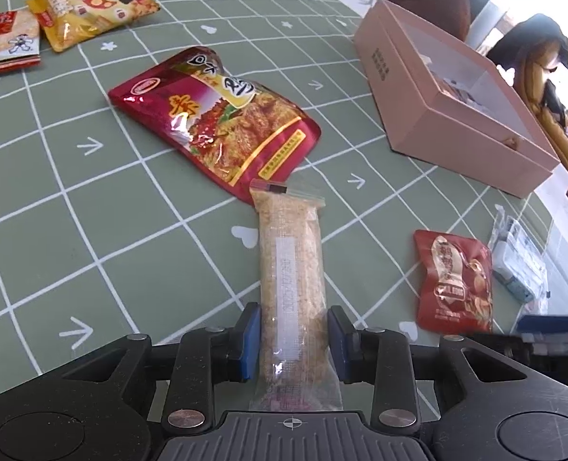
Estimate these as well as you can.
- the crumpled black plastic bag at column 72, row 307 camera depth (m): Can't see any crumpled black plastic bag
- pixel of the yellow panda bag: column 91, row 10
- distant one of the point at column 143, row 369, the point at column 338, row 24: point at column 338, row 24
- the point at column 319, row 178 depth (m): 0.242
- farther target (the point at column 417, row 57, the green checked tablecloth at column 50, row 199): point at column 417, row 57
- pixel of the large red pouch: column 218, row 127
